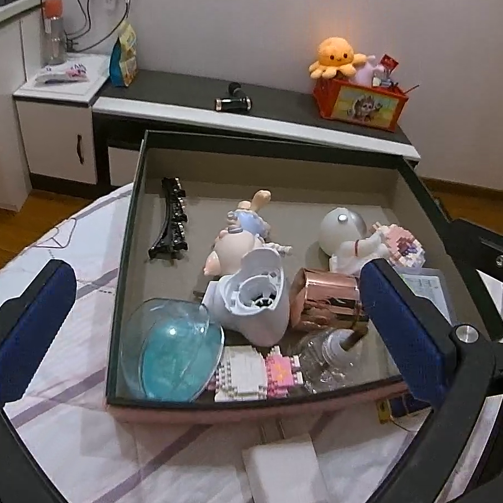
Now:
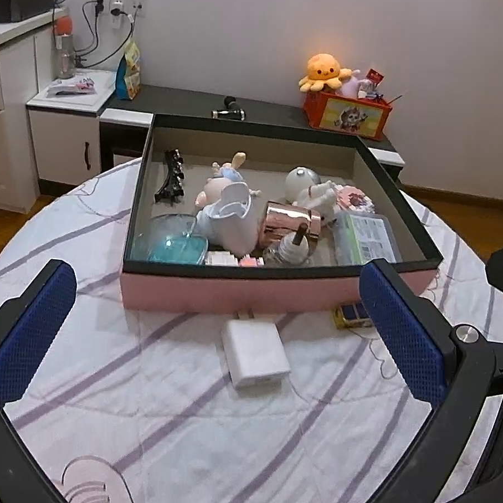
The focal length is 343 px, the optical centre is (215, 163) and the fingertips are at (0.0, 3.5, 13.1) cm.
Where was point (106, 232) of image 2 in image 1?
[87, 307]
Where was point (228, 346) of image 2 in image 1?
[252, 473]
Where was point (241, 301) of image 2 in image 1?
[268, 418]
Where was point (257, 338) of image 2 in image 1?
[289, 465]
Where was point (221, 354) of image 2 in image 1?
[242, 477]
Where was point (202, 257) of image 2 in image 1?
[217, 360]
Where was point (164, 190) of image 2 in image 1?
[162, 244]
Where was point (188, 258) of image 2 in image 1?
[197, 368]
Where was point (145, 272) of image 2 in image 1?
[141, 406]
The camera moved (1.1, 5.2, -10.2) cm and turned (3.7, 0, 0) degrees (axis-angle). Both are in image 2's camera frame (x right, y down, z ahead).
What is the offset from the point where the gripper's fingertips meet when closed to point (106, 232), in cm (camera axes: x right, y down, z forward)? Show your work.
Match in image 1: (87, 307)
Lens distortion: too large to triangulate
Depth by eye: about 31.5 cm
Right of the camera: about -10.5 cm
Down from the camera: about 6.7 cm
From the fingertips = (right, down, depth) - fingertips = (-10.5, 6.7, 31.5) - (0.0, 3.5, 13.1) = (-10.5, 3.2, 18.4) cm
Is that point where the fingertips would close? no
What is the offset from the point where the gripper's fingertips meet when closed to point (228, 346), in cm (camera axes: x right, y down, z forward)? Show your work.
Match in image 1: (252, 473)
Lens distortion: too large to triangulate
Depth by eye: about 22.1 cm
Right of the camera: about 1.0 cm
Down from the camera: about 13.2 cm
From the fingertips = (right, down, depth) - fingertips = (1.0, 13.2, 22.1) - (0.0, 3.5, 13.1) = (1.0, 9.7, 9.0) cm
Is that point where the fingertips would close? no
